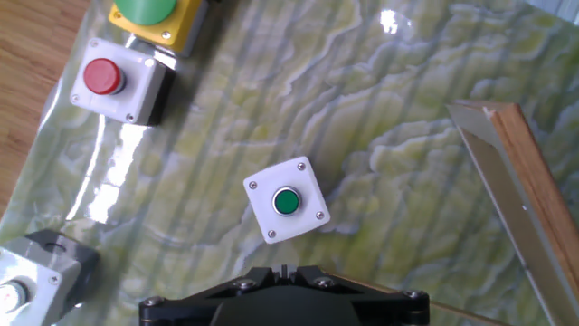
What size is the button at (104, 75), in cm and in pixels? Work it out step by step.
True size ~ 3.4 cm
Edge pixels: (104, 58), (104, 94)
Apparent size = 94 - 58 = 36 px
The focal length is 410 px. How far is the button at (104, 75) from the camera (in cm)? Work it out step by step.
Distance from the camera = focal length * true size / apparent size = 410 * 3.4 / 36 = 38.7 cm
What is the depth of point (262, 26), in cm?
47.4
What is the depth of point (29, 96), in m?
1.318
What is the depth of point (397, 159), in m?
0.476
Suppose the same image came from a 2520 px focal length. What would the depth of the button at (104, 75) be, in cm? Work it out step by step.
Distance from the camera = focal length * true size / apparent size = 2520 * 3.4 / 36 = 238.0 cm
